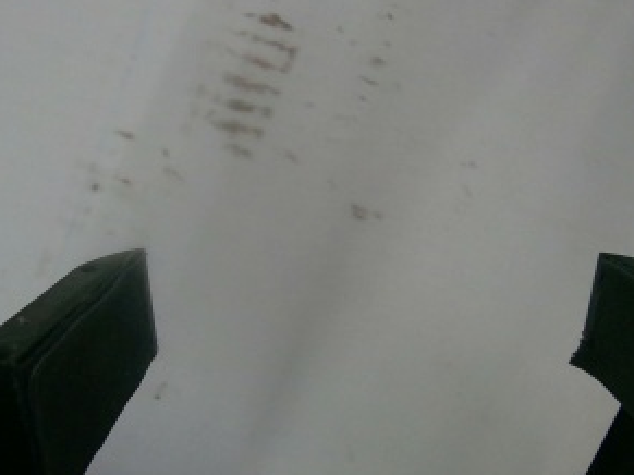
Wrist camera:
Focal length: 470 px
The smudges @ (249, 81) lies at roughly 23.8 cm from the camera.
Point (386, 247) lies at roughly 24.0 cm from the camera.
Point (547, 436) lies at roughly 24.3 cm from the camera.
